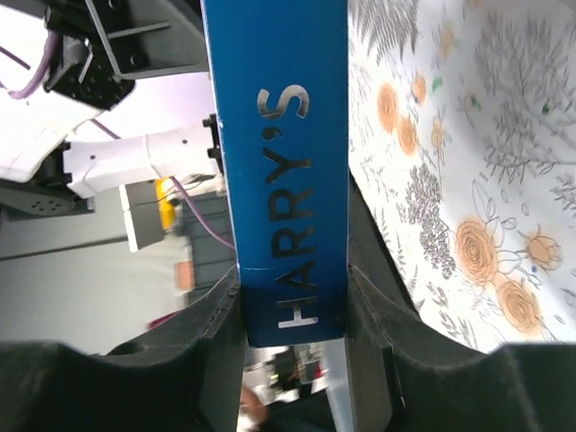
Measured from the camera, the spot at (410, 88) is 0.28 m away.
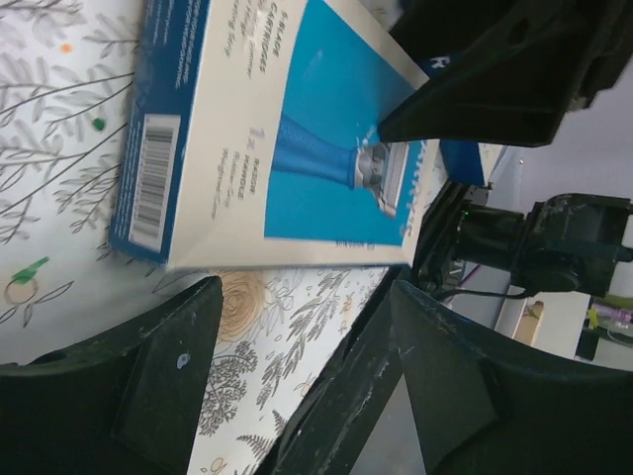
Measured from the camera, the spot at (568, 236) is 0.33 m away.
